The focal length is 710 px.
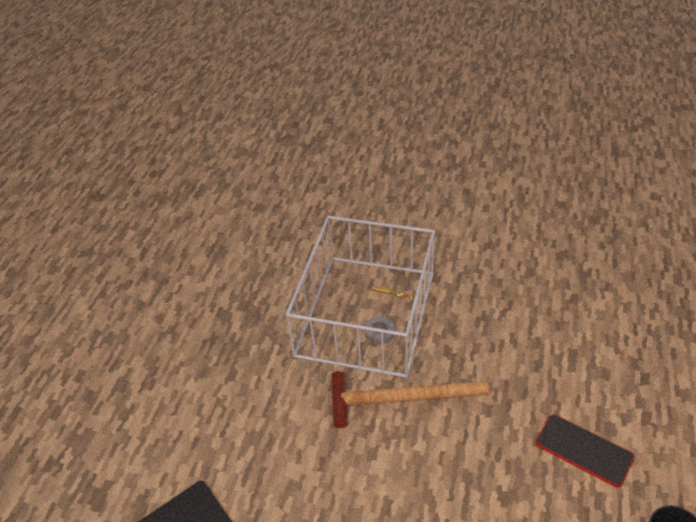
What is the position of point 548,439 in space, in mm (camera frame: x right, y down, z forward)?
(355, 316, 1258)

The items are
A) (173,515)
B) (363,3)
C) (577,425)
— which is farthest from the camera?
(363,3)

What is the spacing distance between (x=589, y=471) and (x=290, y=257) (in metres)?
0.778

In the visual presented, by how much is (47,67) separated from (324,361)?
5.053ft

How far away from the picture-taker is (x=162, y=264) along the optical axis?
1.638 m

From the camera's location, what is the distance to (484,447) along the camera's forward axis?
4.141 feet

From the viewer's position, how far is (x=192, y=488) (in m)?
1.226

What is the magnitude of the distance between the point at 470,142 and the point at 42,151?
1181 mm

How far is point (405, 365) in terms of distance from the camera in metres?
1.351

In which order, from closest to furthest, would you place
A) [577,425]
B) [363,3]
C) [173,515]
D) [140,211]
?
[173,515] < [577,425] < [140,211] < [363,3]

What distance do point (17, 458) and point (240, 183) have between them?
83.9cm

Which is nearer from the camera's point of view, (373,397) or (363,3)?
(373,397)

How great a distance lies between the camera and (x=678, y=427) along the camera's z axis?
1269 millimetres

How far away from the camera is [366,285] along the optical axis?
155.5 centimetres

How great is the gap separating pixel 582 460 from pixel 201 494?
658 millimetres

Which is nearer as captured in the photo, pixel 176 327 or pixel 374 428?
pixel 374 428

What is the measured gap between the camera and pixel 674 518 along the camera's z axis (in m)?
1.096

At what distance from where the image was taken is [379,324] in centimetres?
146.4

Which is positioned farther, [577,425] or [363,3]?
[363,3]

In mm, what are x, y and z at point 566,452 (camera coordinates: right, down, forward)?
(382, 334, 1238)

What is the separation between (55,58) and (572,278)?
1815mm

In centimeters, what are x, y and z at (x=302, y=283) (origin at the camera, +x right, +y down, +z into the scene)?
(-9.0, 4.5, 140.6)

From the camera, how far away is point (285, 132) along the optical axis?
198.1 cm
